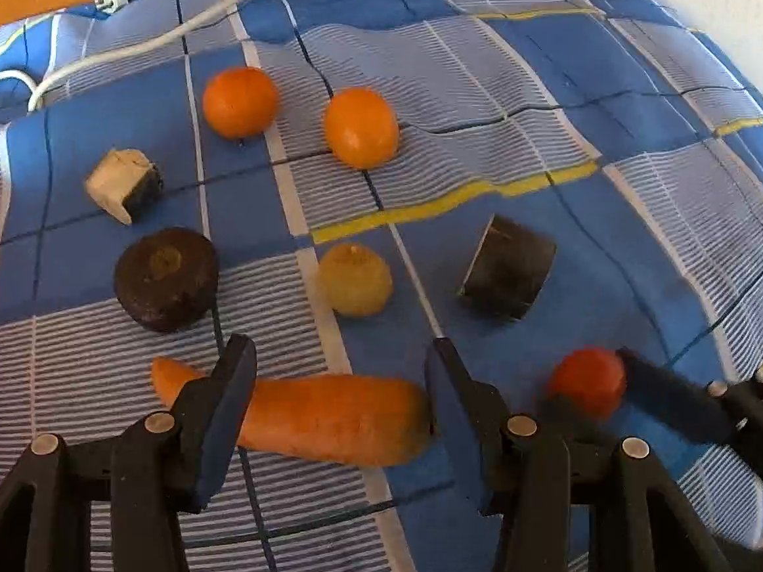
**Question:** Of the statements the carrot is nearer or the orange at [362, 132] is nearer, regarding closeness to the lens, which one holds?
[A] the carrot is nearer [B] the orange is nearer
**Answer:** A

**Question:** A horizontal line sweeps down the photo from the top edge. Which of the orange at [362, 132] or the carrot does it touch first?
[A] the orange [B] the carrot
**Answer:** A

